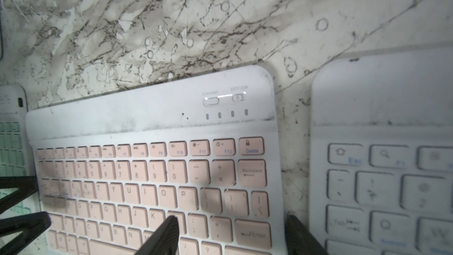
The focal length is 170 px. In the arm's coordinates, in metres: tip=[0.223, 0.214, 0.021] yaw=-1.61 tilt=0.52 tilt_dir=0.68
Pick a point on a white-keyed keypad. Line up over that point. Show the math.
White-keyed keypad: pixel (404, 193)
Going straight down, the gripper lands at: (238, 220)
Error right in the image ≈ 0.077 m
Error up in the image ≈ 0.027 m
Image right, in the arm's axes = (cos(yaw), sin(yaw)) = (cos(-1.61), sin(-1.61)) = (-0.039, -0.999)
Image up, in the arm's axes = (-sin(yaw), cos(yaw)) = (0.999, -0.039)
Move = error right × image right + error up × image up = 0.077 × (-0.039, -0.999) + 0.027 × (0.999, -0.039) = (0.024, -0.078) m
Goal = tip + move = (0.223, 0.214) + (0.024, -0.078) = (0.247, 0.136) m
Length of the move = √(0.024² + (-0.078)²) = 0.082 m
Already lined up (within 0.02 m)? 0.082 ≥ 0.02, so no
